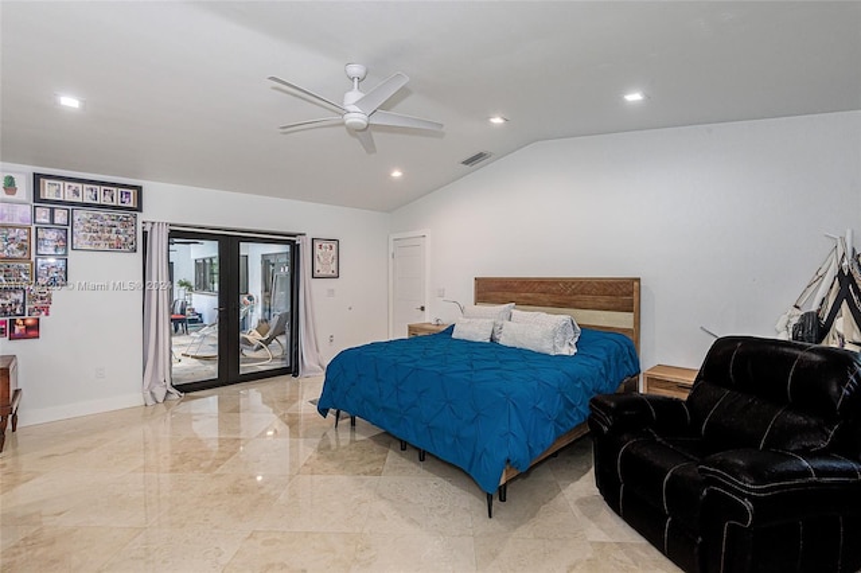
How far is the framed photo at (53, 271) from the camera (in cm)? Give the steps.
Endpoints: (34, 271), (67, 271)
True span ≈ 31.5 cm
Apparent span = 67 − 34 = 33 px
Focal length ≈ 420 px
Distance from the camera = focal length × true span / apparent span = 420 × 31.5 / 33 = 400.9 cm
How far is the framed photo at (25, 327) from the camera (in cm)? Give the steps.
Endpoints: (8, 328), (39, 328)
True span ≈ 29.3 cm
Apparent span = 39 − 8 = 31 px
Distance from the camera = focal length × true span / apparent span = 420 × 29.3 / 31 = 397.0 cm
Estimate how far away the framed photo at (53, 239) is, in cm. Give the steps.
Endpoints: (34, 241), (69, 241)
True span ≈ 32.9 cm
Apparent span = 69 − 34 = 35 px
Distance from the camera = focal length × true span / apparent span = 420 × 32.9 / 35 = 394.8 cm
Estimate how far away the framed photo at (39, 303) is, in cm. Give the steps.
Endpoints: (39, 286), (39, 317)
True span ≈ 29.2 cm
Apparent span = 317 − 286 = 31 px
Distance from the camera = focal length × true span / apparent span = 420 × 29.2 / 31 = 395.6 cm
